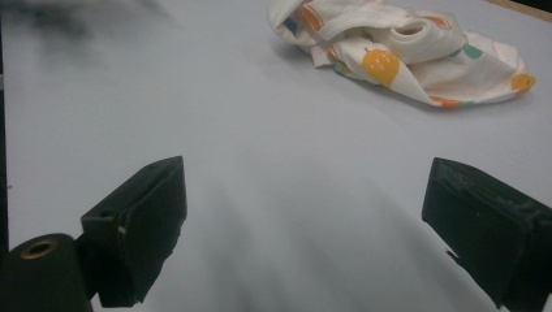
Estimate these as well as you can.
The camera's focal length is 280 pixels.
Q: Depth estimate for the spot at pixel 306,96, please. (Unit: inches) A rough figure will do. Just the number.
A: 9
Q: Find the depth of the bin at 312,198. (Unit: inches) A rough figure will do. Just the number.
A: not in this picture
